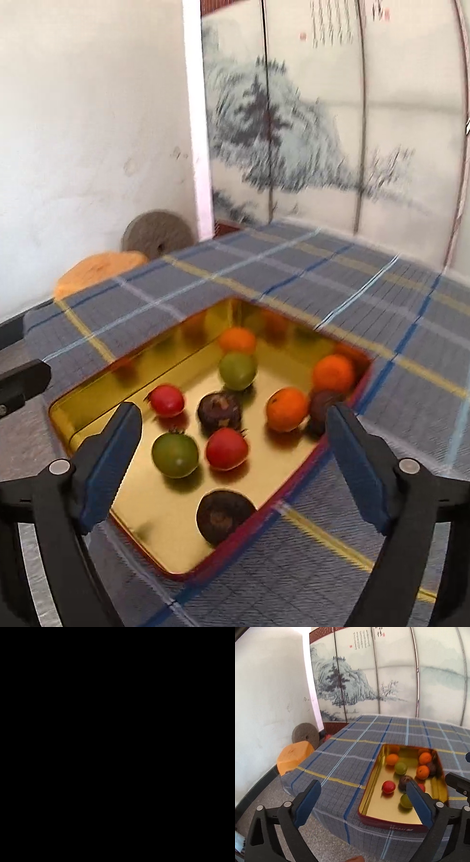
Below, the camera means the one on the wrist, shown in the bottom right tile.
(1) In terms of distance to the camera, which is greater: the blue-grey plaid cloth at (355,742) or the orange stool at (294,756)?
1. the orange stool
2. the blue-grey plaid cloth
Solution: 1.
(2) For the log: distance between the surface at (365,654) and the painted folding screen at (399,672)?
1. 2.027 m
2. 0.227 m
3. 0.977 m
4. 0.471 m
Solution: 4.
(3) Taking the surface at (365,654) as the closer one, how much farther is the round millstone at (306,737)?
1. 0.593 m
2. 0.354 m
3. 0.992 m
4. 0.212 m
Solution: 1.
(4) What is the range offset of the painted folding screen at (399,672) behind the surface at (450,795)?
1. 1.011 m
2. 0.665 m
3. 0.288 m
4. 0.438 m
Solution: 2.
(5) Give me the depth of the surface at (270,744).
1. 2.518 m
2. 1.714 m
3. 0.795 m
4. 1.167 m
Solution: 4.
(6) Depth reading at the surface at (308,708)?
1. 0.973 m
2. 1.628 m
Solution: 2.
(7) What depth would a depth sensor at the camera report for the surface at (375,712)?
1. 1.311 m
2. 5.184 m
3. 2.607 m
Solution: 1.
